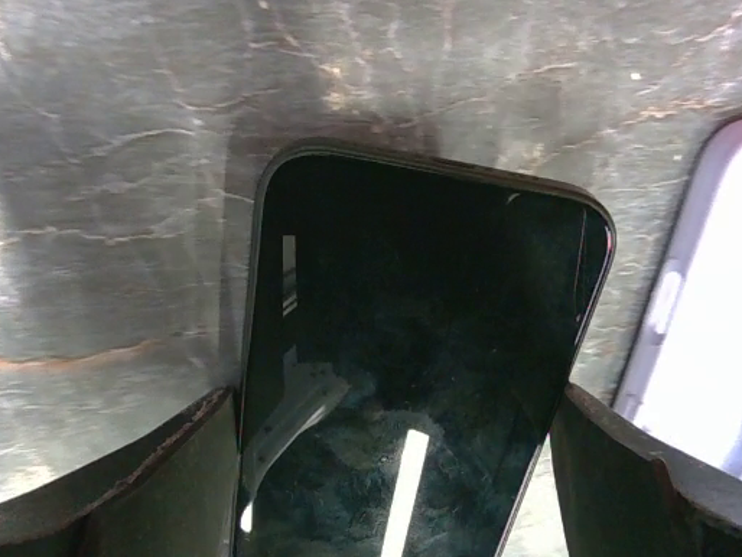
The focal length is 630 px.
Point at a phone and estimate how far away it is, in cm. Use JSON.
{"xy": [430, 261], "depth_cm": 12.0}
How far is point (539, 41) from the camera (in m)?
0.137
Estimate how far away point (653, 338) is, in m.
0.197
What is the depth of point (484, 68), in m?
0.135
